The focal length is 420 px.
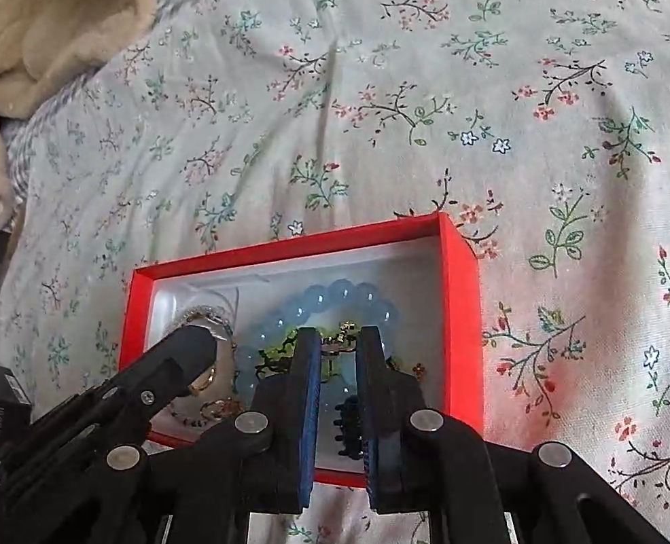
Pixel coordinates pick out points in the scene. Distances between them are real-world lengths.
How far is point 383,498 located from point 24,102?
101.7cm

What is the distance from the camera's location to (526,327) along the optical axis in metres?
0.169

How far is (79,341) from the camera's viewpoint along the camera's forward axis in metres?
0.320

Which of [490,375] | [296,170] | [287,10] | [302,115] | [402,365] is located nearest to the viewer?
[402,365]

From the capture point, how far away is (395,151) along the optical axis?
226mm

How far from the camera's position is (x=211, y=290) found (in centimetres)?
21.9

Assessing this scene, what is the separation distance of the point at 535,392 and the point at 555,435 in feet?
0.071

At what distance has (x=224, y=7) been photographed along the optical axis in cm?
33.9

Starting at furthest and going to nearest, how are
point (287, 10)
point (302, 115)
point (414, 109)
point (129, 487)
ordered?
point (287, 10)
point (302, 115)
point (414, 109)
point (129, 487)

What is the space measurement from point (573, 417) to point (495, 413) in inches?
1.36

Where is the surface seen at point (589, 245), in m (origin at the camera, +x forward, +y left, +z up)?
(0.162, -0.114, 0.010)

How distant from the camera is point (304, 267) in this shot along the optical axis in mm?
181

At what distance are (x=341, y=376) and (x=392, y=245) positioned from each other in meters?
0.054

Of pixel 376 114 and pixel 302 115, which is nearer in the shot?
pixel 376 114

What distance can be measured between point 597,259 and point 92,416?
21.2cm

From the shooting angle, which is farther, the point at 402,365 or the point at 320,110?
the point at 320,110

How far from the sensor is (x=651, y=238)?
144mm

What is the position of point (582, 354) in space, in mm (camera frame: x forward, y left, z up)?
(150, -102, -36)

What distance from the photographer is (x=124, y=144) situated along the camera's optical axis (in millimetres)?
438

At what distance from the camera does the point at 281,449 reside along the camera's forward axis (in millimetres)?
77

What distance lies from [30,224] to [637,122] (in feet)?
2.400

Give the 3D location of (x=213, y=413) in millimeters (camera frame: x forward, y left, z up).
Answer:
(188, 58, -69)

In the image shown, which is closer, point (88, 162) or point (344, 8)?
point (344, 8)
